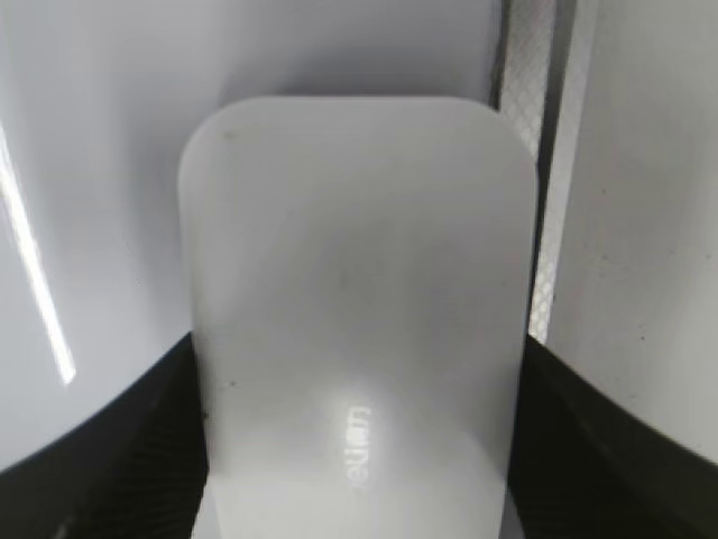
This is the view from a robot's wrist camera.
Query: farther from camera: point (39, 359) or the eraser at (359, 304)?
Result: point (39, 359)
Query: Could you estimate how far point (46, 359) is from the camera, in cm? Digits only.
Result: 15.0
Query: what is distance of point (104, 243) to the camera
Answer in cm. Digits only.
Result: 13.5
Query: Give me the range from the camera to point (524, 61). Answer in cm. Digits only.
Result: 11.3
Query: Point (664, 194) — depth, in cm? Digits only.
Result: 13.4
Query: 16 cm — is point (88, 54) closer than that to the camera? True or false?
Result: true
